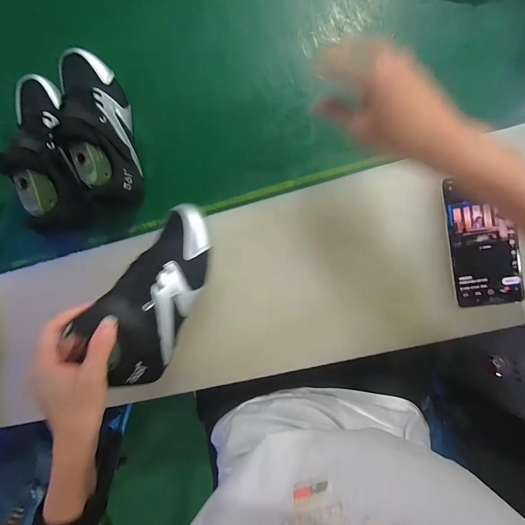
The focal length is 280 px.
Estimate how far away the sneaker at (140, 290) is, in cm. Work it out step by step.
Edge pixels: (198, 208), (62, 360)
True span parallel to the image plane ≈ 24.1 cm
Span in the image = sqrt((198 - 62)^2 + (360 - 208)^2) = 204 px
Distance from the camera = focal length * true span / span in the image = 280 * 24.1 / 204 = 33.1 cm
